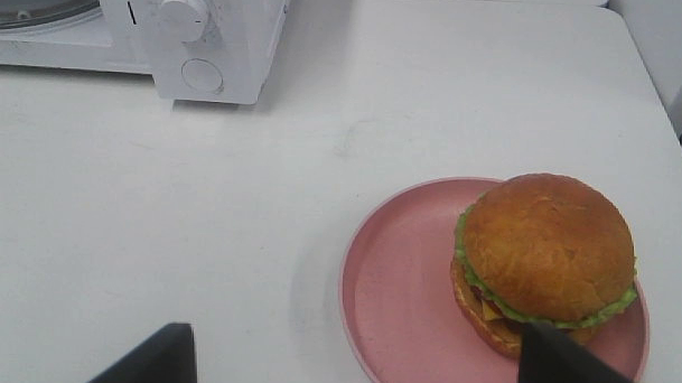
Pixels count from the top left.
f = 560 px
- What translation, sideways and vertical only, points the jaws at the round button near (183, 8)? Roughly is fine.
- left by 0.13 m, then up by 0.07 m
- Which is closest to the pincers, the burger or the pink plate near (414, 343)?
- the burger
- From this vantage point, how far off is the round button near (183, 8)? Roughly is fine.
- 0.43 m
